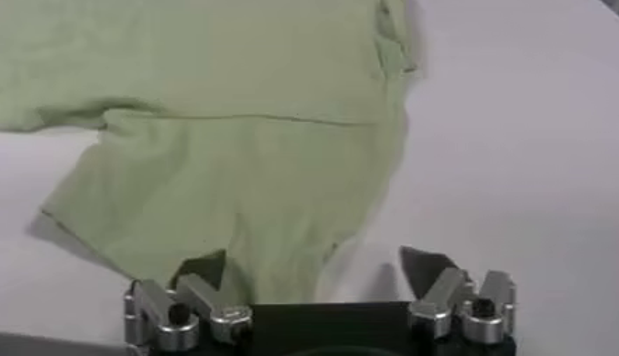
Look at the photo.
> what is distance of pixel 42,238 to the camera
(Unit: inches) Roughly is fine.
around 11 inches
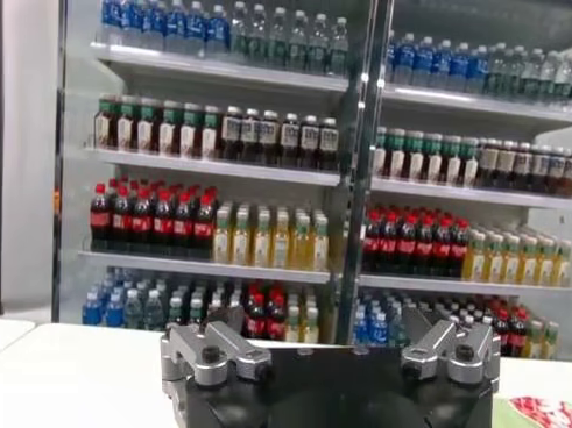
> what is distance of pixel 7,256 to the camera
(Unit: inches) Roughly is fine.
around 78 inches
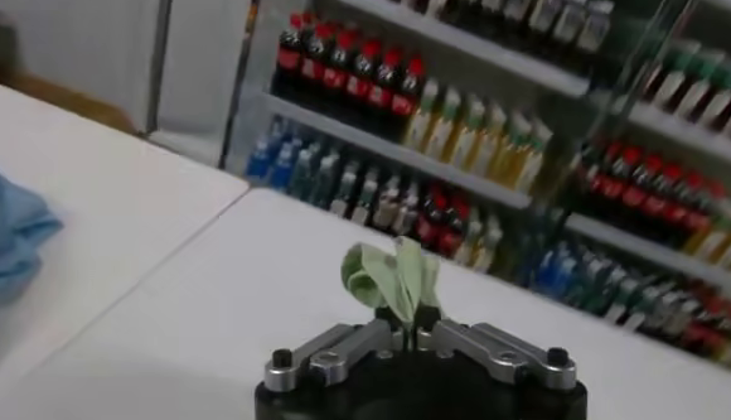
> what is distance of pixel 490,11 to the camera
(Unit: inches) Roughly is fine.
around 44 inches
